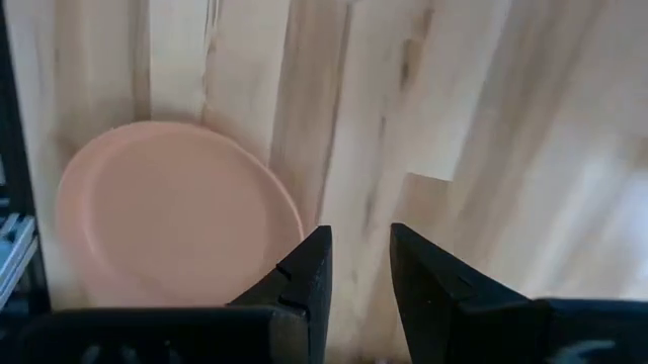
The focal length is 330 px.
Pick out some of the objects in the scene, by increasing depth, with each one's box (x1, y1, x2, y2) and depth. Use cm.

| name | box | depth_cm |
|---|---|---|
| pink plate | [57, 121, 303, 306] | 26.1 |
| black metal frame | [0, 1, 51, 315] | 30.0 |

